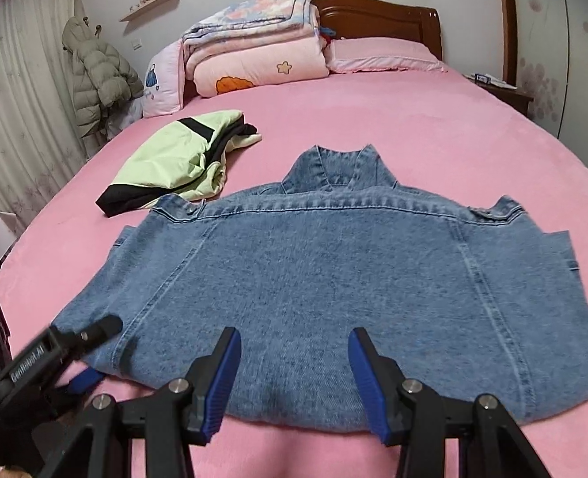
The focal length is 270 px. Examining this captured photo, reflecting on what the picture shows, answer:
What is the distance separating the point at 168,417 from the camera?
5.8 cm

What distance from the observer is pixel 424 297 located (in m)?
0.21

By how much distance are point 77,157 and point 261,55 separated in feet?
5.05

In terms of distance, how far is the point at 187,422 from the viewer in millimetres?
61

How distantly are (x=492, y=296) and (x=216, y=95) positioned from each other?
1.31 meters

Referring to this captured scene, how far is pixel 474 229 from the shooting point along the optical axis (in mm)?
258

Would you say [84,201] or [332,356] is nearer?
[332,356]

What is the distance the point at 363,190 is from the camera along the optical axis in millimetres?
302

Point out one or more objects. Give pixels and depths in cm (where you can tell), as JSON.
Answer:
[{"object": "blue denim jacket", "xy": [338, 277], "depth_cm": 22.8}, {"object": "pink bed", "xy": [448, 135], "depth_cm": 46.3}, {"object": "puffer coat", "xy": [99, 73]}]

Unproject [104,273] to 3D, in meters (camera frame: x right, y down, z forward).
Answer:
(-0.241, 0.039, 0.280)

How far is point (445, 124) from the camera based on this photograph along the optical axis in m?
0.51

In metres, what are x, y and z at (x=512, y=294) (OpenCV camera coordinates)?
(0.201, 0.045, 0.184)

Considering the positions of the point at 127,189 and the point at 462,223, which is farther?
the point at 127,189

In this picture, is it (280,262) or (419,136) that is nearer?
(280,262)

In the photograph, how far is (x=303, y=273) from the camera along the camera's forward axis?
23.6cm

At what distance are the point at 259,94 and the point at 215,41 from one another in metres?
0.41

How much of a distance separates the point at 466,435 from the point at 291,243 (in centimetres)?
22.2

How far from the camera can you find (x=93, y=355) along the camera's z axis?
0.19 meters
